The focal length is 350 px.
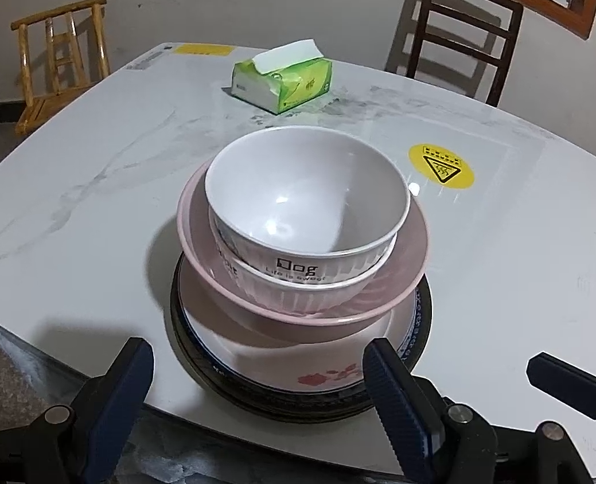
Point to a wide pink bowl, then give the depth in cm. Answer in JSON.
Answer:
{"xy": [397, 285], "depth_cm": 18.2}

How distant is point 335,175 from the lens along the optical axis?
0.238 m

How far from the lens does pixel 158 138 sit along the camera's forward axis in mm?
417

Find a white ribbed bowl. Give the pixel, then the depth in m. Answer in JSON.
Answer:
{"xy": [305, 198], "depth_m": 0.243}

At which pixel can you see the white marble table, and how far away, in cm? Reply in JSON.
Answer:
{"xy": [76, 182], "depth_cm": 34.9}

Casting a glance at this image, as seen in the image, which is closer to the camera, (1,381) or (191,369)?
(191,369)

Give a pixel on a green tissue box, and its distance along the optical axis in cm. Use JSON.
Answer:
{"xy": [283, 82], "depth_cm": 45.0}

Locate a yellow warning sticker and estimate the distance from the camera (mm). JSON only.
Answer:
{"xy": [441, 164], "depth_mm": 447}

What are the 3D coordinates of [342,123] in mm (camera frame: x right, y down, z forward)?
(66, -169, 484)

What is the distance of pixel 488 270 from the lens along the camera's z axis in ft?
1.080

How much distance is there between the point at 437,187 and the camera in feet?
1.342

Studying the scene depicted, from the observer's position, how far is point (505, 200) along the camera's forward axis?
41.6 centimetres

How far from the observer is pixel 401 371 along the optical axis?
9.5 centimetres

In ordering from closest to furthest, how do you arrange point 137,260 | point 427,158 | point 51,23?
point 137,260
point 427,158
point 51,23

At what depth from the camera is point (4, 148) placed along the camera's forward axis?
1.322 m

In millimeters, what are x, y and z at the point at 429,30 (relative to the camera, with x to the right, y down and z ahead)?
(480, -736, 1017)

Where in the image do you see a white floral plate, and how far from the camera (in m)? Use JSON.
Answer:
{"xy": [305, 371], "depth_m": 0.218}

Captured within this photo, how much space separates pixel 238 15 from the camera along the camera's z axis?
1.075 metres

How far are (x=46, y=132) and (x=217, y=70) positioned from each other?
32.2 cm

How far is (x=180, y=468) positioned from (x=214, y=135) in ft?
1.249

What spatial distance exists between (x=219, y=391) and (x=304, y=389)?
0.173 feet

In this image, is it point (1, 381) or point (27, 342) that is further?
point (1, 381)

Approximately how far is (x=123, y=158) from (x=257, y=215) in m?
0.259
